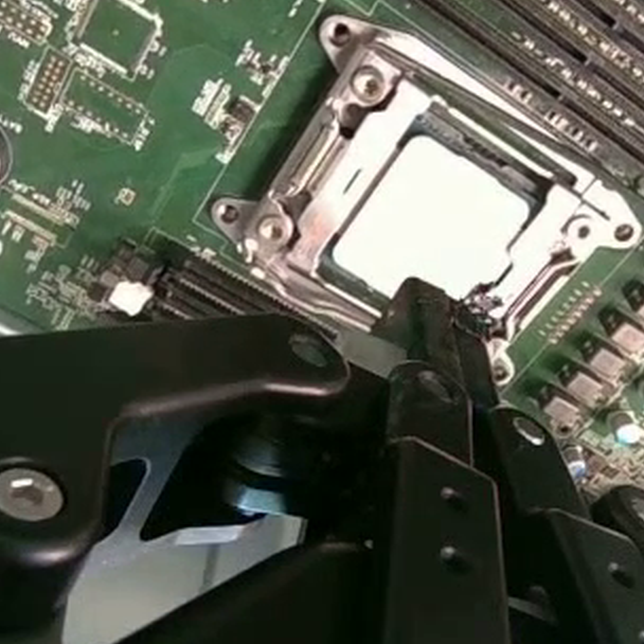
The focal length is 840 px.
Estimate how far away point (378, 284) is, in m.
0.23
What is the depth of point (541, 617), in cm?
9.0
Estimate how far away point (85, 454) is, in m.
0.08
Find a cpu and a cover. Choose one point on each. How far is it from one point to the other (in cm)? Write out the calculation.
Cpu: at (437, 215), depth ~ 22.2 cm
Cover: at (329, 142), depth ~ 21.3 cm
Difference across the image ~ 3.3 cm
Depth difference = 22.2 - 21.3 = 0.9 cm
Distance = sqrt(difference across the image**2 + depth difference**2) = sqrt(3.3**2 + 0.9**2) = 3.4 cm
